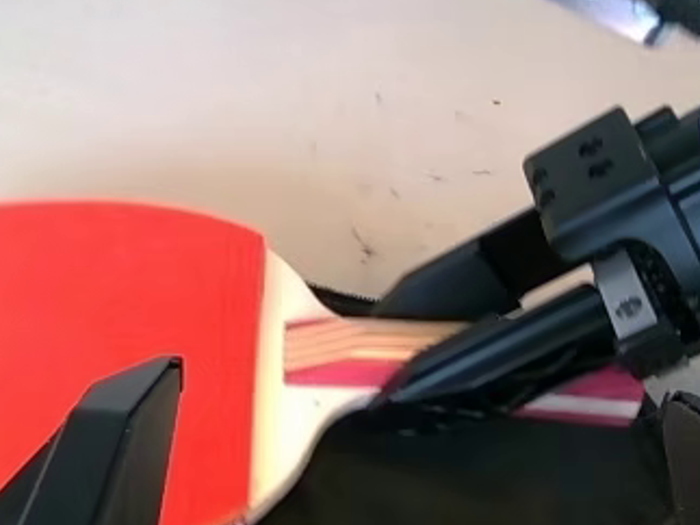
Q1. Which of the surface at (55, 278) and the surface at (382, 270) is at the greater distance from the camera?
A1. surface at (382, 270)

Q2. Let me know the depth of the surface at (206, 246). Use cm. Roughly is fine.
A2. 29

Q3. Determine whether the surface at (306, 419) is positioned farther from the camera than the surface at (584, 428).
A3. no

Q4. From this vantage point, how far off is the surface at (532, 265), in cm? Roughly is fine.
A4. 26

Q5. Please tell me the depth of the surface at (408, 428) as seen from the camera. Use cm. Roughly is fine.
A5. 25

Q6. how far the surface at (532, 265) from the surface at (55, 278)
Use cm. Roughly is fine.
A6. 15

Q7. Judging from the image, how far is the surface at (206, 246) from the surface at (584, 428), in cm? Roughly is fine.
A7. 14

